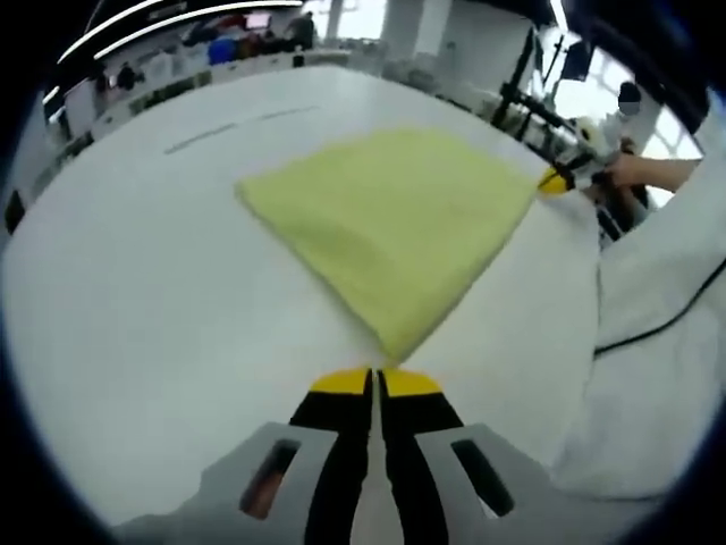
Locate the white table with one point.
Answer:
(136, 330)

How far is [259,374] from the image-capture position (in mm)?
114

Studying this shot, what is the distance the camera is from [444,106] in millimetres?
565

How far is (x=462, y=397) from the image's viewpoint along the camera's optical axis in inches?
4.92

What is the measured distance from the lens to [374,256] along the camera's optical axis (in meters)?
0.18

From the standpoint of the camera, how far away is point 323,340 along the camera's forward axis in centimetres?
13.5

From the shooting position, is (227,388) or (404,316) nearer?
(227,388)

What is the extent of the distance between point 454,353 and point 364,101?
1.692 feet

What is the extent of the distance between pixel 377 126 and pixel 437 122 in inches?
6.72

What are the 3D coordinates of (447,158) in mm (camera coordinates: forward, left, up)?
(305, -104, 152)

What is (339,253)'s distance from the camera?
0.17 m

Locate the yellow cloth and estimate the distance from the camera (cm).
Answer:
(391,221), 19.9 cm

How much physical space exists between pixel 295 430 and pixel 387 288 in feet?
0.37

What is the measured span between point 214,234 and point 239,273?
0.05m

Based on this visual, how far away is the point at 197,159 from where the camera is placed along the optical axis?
22.8cm

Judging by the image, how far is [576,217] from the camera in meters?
0.33

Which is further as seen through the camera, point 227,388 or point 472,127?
point 472,127

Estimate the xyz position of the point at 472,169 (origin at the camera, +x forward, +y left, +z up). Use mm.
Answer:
(303, -141, 137)

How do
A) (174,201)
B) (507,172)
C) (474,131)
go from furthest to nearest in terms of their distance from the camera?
(474,131)
(507,172)
(174,201)
